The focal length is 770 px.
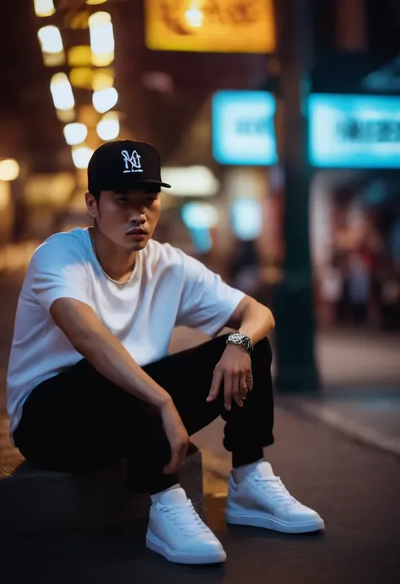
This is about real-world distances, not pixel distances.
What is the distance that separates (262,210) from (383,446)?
15.9 metres

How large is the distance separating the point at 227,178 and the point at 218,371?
18.4m

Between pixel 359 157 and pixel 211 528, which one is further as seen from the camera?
pixel 359 157

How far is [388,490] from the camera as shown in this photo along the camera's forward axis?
12.3 feet

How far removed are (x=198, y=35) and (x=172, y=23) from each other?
10.6 inches

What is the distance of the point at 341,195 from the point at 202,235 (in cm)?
569

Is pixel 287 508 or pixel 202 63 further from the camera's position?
pixel 202 63

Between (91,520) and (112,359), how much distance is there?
31.5 inches

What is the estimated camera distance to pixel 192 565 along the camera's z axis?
262cm

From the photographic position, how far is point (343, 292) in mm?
14391

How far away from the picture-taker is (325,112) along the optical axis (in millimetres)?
7238

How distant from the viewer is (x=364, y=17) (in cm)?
960

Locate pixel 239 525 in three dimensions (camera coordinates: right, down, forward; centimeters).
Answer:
(16, 94, 309)

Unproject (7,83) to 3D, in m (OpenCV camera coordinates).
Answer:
(-2.71, -2.94, 10.81)

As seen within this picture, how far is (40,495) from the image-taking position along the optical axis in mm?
2973

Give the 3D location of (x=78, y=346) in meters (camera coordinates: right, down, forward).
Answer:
(-0.43, 0.19, 2.69)

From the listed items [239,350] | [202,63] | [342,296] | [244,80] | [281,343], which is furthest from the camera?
[342,296]

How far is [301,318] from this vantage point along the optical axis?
7.10 meters

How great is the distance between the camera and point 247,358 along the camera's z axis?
2.85 m

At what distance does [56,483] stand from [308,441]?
2.39 metres

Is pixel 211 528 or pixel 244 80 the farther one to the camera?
pixel 244 80

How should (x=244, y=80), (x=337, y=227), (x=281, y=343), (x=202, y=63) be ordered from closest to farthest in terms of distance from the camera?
(x=281, y=343)
(x=202, y=63)
(x=244, y=80)
(x=337, y=227)

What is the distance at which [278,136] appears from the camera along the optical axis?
23.5 feet
